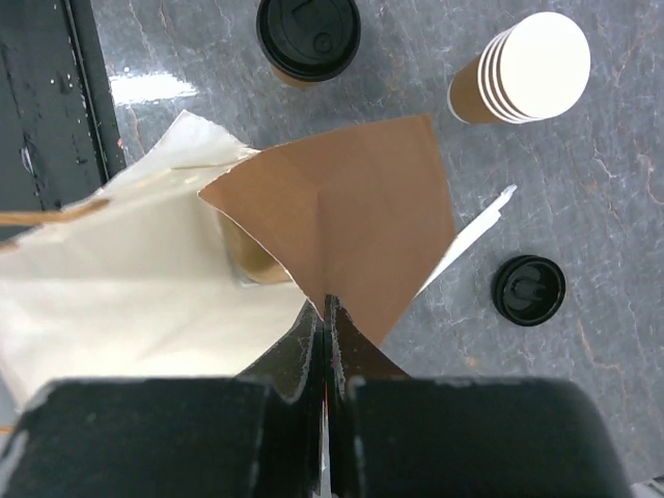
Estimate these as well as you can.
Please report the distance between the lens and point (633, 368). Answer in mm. Looks like 592 mm.
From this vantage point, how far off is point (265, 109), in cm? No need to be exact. Maybe 44 cm.
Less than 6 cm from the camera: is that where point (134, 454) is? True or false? True
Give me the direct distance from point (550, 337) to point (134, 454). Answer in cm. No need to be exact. About 62 cm.
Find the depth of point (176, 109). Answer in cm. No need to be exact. It's roughly 42 cm from the lens.
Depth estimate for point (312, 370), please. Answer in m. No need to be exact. Roughly 0.09 m.
